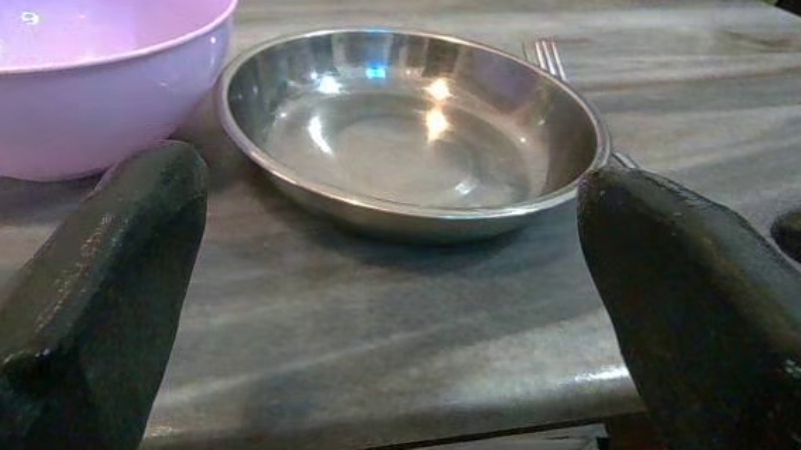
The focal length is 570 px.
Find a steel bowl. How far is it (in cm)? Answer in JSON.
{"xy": [420, 137], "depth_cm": 26.2}
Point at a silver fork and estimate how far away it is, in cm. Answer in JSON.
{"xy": [545, 50], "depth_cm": 38.6}
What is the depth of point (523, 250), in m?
0.208
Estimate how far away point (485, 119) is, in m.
0.270
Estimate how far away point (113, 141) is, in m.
0.186
